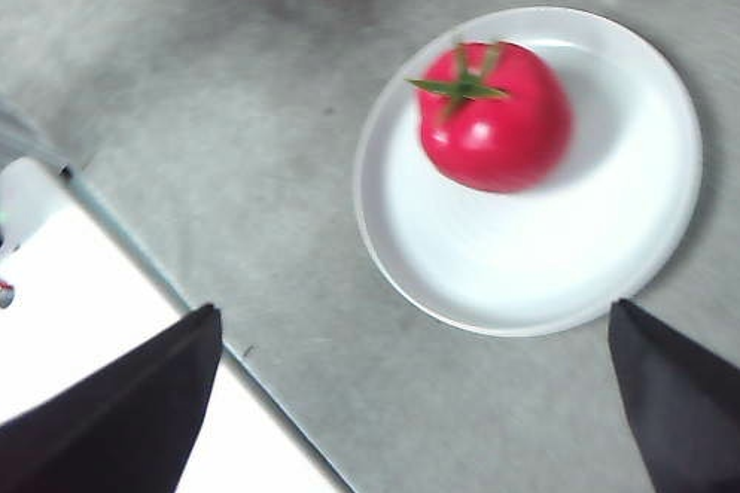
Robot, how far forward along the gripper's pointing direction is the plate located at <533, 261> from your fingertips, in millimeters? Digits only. 200
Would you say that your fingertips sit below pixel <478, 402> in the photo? no
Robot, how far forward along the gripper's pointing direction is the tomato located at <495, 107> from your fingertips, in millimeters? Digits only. 199
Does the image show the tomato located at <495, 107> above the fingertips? yes
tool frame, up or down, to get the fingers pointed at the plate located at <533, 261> down
